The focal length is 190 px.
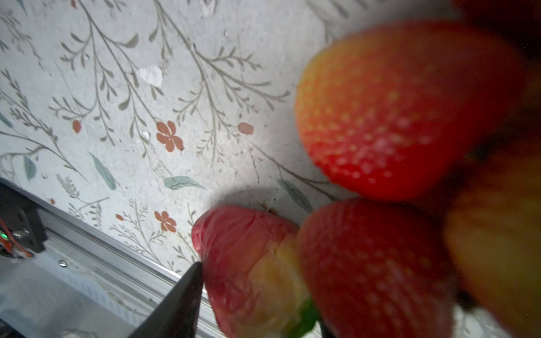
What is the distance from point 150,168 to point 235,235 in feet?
0.248

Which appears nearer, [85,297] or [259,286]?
[259,286]

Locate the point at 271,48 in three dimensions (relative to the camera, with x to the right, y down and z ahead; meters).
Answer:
(0.004, -0.044, 0.077)

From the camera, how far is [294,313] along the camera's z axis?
0.219 ft

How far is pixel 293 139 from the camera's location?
0.087 metres

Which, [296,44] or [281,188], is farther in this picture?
[281,188]

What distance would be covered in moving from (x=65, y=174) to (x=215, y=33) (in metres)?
0.173

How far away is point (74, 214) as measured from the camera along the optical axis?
17.8 cm

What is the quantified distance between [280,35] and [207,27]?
3.2 cm

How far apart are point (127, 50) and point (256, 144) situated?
0.264ft

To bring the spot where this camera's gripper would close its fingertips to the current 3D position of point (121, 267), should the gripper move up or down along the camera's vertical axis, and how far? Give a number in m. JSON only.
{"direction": "down", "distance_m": 0.045}

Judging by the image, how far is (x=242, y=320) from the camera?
0.231 ft

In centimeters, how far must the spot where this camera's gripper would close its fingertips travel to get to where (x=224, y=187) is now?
4.6

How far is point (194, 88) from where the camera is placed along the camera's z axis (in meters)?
0.094

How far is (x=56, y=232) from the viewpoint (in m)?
0.205

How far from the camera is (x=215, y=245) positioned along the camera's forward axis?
0.288 feet

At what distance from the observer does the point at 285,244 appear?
8.0 centimetres

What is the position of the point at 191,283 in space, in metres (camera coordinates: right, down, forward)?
(-0.029, 0.045, 0.077)

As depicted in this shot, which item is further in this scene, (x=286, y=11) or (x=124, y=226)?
(x=124, y=226)

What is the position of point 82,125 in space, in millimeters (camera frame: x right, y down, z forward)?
(-122, -25, 129)

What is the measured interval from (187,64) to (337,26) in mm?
66

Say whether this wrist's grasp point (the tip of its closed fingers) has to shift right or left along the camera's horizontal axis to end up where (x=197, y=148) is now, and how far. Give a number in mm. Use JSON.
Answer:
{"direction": "left", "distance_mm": 35}

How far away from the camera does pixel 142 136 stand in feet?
0.379

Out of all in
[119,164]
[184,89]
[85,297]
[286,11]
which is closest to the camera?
[286,11]

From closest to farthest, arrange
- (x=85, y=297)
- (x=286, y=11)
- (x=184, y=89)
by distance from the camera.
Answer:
(x=286, y=11) → (x=184, y=89) → (x=85, y=297)

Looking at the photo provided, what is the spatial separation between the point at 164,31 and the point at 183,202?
0.090 m

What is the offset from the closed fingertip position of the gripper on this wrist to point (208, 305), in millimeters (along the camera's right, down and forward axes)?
(-45, 64, 70)
